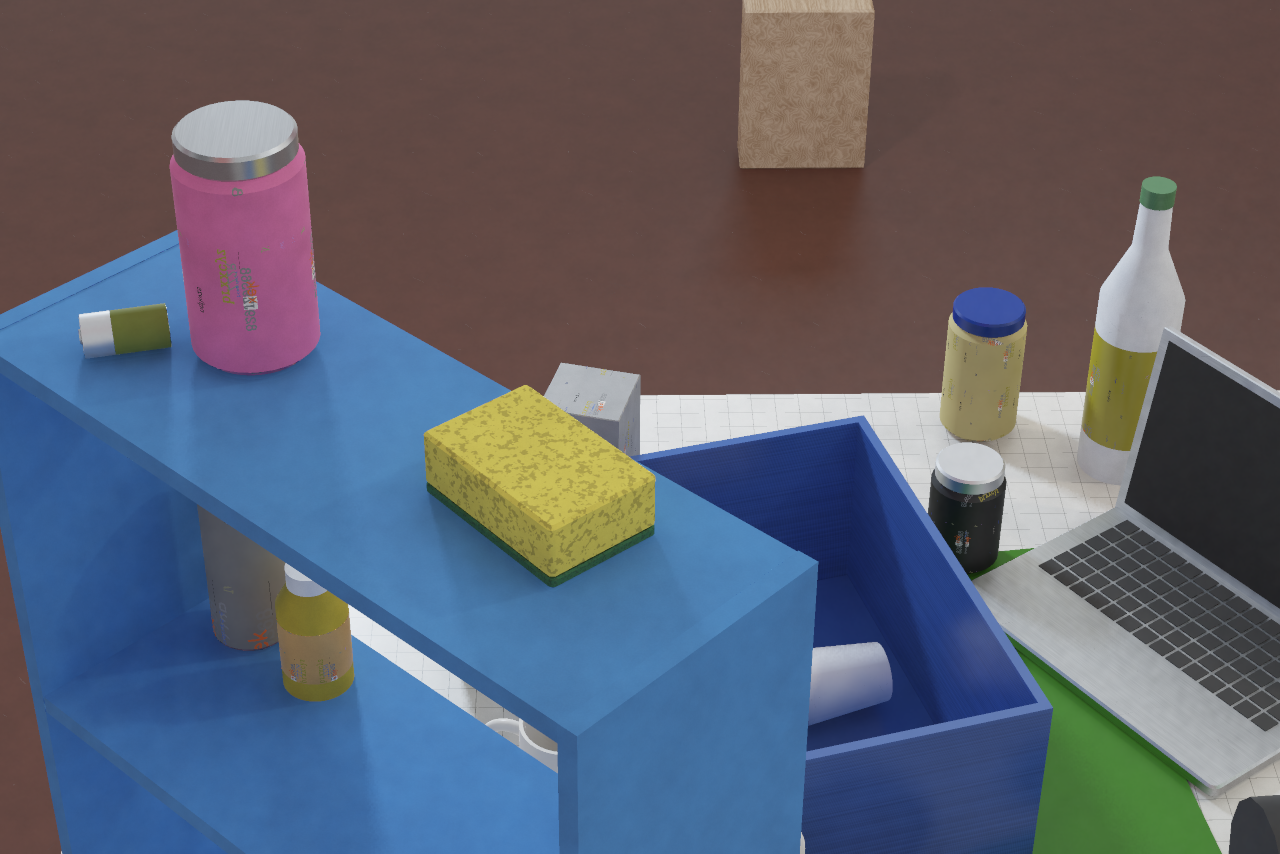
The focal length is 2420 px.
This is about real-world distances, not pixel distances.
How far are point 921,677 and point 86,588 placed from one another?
73.7cm

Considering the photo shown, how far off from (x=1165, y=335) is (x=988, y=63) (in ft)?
8.270

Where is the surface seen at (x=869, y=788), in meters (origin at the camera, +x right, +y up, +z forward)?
(0.166, -0.261, 1.751)

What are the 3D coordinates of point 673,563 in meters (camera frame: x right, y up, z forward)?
(0.017, -0.071, 1.257)

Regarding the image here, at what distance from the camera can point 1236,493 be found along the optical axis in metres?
2.093

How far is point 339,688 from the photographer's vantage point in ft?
5.195

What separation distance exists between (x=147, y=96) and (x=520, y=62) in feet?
2.269

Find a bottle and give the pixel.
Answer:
(313, 639)

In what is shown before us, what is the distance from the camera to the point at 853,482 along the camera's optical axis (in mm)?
2083

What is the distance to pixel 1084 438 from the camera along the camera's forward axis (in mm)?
2263

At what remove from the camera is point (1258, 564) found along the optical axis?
2091 millimetres

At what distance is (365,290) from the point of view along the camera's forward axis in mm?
3908

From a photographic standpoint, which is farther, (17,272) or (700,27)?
(700,27)

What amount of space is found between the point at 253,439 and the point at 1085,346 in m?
2.615

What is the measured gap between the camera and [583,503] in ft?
4.045

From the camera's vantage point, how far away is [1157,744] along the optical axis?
6.423 feet

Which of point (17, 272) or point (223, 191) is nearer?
point (223, 191)

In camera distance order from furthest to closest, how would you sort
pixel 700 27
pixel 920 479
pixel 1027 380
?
pixel 700 27 > pixel 1027 380 > pixel 920 479
